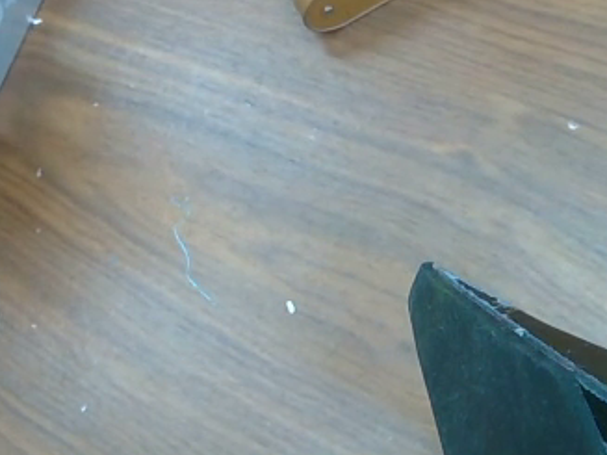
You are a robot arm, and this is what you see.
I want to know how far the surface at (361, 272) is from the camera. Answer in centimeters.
Around 32.2 cm.

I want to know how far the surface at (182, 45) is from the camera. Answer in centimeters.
Around 36.1 cm.

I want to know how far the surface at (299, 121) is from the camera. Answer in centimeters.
Around 34.0 cm.

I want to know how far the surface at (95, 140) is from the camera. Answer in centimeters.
Around 36.3 cm.

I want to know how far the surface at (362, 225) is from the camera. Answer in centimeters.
Around 32.5 cm.

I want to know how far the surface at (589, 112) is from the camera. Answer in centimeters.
Around 31.3 cm.

